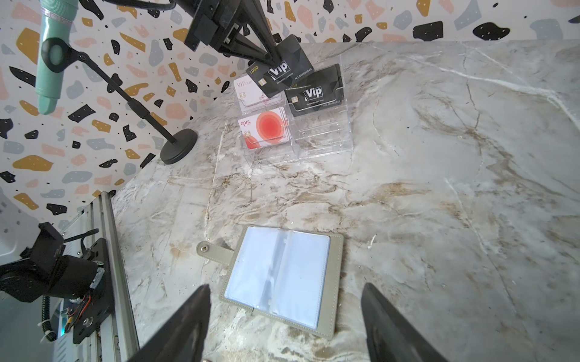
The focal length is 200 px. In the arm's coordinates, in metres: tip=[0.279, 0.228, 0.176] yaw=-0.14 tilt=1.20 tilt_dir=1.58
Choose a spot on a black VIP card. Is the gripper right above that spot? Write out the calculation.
Black VIP card: pixel (275, 79)
Where the gripper would land: (344, 335)
Error right in the image ≈ -0.026 m
Error up in the image ≈ 0.264 m
Image right, in the arm's axes = (cos(yaw), sin(yaw)) = (cos(-0.14), sin(-0.14)) = (0.990, -0.140)
Image up, in the arm's axes = (-sin(yaw), cos(yaw)) = (0.140, 0.990)
Move = error right × image right + error up × image up = -0.026 × (0.990, -0.140) + 0.264 × (0.140, 0.990) = (0.011, 0.265) m
Target = tip + move = (0.279, 0.228) + (0.011, 0.265) = (0.290, 0.493) m
Length of the move = √(0.011² + 0.265²) = 0.265 m
Lined up (within 0.02 m)? 0.265 ≥ 0.02, so no
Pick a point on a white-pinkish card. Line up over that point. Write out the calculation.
White-pinkish card: pixel (252, 100)
Where the gripper would land: (344, 335)
Error right in the image ≈ -0.092 m
Error up in the image ≈ 0.326 m
Image right, in the arm's axes = (cos(yaw), sin(yaw)) = (cos(-0.14), sin(-0.14)) = (0.990, -0.140)
Image up, in the arm's axes = (-sin(yaw), cos(yaw)) = (0.140, 0.990)
Move = error right × image right + error up × image up = -0.092 × (0.990, -0.140) + 0.326 × (0.140, 0.990) = (-0.045, 0.336) m
Target = tip + move = (0.279, 0.228) + (-0.045, 0.336) = (0.234, 0.564) m
Length of the move = √((-0.045)² + 0.336²) = 0.339 m
Already lined up (within 0.02 m)? 0.339 ≥ 0.02, so no
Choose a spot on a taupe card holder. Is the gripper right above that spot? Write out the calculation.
Taupe card holder: pixel (212, 252)
Where the gripper would land: (344, 335)
Error right in the image ≈ -0.192 m
Error up in the image ≈ 0.108 m
Image right, in the arm's axes = (cos(yaw), sin(yaw)) = (cos(-0.14), sin(-0.14)) = (0.990, -0.140)
Image up, in the arm's axes = (-sin(yaw), cos(yaw)) = (0.140, 0.990)
Move = error right × image right + error up × image up = -0.192 × (0.990, -0.140) + 0.108 × (0.140, 0.990) = (-0.175, 0.134) m
Target = tip + move = (0.279, 0.228) + (-0.175, 0.134) = (0.104, 0.362) m
Length of the move = √((-0.175)² + 0.134²) = 0.220 m
Lined up (within 0.02 m)? 0.220 ≥ 0.02, so no
